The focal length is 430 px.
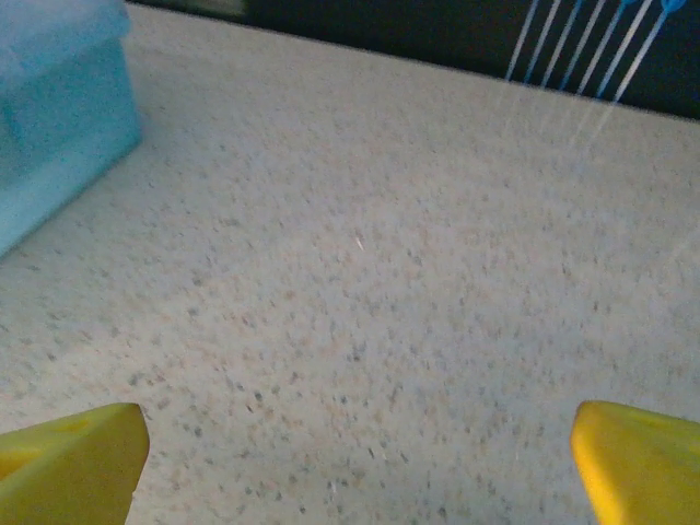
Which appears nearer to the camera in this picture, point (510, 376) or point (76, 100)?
point (510, 376)

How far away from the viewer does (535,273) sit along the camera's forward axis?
231 millimetres

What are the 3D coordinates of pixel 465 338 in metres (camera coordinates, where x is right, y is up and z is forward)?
(0.052, -0.033, 0.196)

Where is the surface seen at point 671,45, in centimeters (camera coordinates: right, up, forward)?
(29.4, 20.4, 39.1)

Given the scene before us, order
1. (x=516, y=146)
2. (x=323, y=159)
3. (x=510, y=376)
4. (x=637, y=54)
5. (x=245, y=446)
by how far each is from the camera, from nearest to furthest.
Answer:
1. (x=245, y=446)
2. (x=510, y=376)
3. (x=323, y=159)
4. (x=516, y=146)
5. (x=637, y=54)

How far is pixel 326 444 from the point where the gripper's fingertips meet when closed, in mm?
70

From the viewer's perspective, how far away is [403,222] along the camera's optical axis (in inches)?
9.74

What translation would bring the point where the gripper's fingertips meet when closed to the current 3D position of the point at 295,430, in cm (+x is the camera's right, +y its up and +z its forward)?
(-2.2, -2.6, 6.4)

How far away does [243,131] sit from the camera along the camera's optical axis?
0.965 ft

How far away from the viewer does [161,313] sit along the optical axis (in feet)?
0.609

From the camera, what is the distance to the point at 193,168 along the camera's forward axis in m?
0.259

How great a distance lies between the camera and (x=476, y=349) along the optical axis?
0.192 metres

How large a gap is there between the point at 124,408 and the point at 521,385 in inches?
6.06

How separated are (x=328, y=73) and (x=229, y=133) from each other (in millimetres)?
134

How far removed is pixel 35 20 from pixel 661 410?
1.021 ft

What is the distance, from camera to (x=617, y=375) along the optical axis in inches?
7.54

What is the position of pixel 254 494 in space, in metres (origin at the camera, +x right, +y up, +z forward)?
(-0.032, -0.076, 0.141)

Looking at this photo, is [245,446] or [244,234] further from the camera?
[244,234]

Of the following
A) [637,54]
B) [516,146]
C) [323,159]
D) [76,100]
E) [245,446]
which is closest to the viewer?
[245,446]

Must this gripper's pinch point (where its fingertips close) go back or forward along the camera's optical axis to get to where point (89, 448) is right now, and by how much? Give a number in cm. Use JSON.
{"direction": "back", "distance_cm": 1.8}

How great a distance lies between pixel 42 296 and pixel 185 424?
0.299 ft

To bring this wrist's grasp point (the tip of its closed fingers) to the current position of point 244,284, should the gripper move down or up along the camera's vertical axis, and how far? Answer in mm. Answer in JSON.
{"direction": "up", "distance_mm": 26}

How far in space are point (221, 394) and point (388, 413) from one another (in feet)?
0.213

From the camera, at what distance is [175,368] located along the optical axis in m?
0.168

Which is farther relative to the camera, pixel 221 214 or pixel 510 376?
pixel 221 214

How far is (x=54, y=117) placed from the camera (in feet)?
0.649

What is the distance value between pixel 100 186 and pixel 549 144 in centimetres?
31.7
